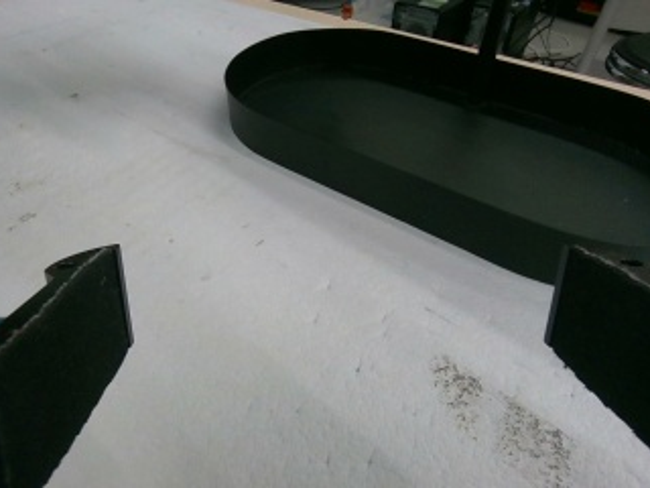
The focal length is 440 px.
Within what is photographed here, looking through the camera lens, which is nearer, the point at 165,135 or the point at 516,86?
the point at 165,135

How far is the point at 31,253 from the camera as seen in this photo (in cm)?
20.5

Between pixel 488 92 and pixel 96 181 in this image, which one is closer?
pixel 96 181

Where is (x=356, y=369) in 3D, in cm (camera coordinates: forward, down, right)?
(17.1, 4.8, 1.2)

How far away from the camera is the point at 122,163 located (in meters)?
0.26

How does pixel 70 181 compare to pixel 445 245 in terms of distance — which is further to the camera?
pixel 70 181

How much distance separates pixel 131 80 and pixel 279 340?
279 millimetres

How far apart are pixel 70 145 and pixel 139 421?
8.08 inches

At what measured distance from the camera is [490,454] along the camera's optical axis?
15.1cm

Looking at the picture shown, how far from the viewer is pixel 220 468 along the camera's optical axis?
0.14m

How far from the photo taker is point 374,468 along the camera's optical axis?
0.14 m

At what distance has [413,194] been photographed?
0.22m

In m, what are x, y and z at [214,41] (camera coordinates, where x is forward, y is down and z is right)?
(0.411, -0.192, -0.106)

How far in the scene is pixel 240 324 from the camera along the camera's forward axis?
0.18m

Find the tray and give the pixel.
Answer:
(470, 192)

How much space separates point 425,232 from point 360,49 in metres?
0.19

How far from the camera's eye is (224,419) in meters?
0.15

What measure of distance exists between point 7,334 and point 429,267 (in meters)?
0.18
